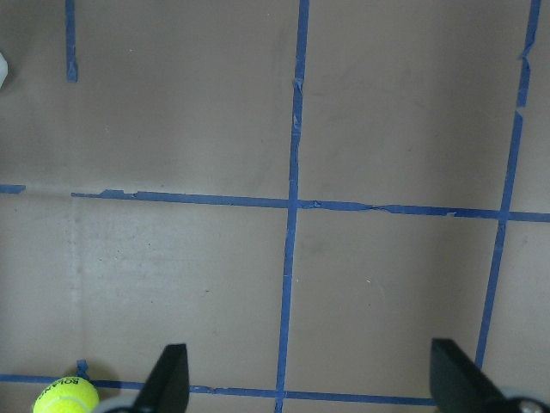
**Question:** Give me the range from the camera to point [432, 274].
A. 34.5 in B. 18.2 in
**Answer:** B

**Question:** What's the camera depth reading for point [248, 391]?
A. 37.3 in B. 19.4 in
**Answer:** B

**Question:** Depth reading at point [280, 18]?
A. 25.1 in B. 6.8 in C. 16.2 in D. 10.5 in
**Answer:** C

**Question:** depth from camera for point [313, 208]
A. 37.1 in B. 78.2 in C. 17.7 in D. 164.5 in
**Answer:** C

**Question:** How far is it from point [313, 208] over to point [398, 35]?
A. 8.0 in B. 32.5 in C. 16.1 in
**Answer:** A

